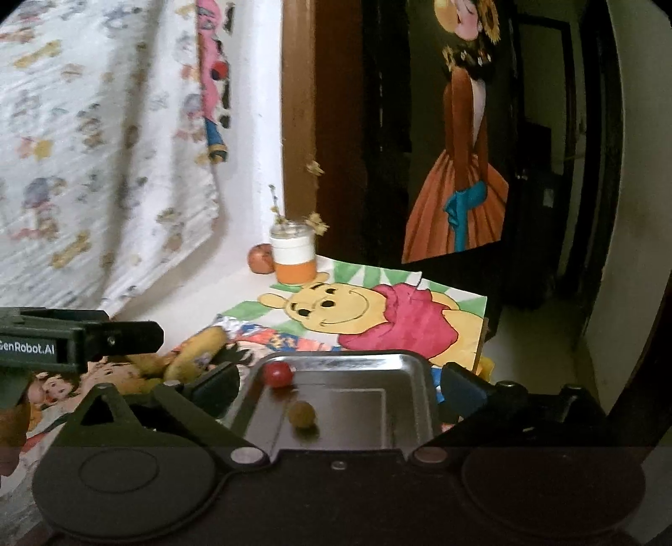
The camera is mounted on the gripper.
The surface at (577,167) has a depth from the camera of 159 cm.
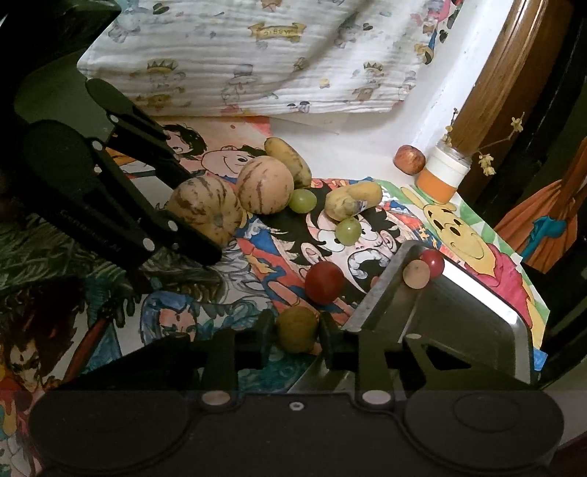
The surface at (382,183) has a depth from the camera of 43 cm.
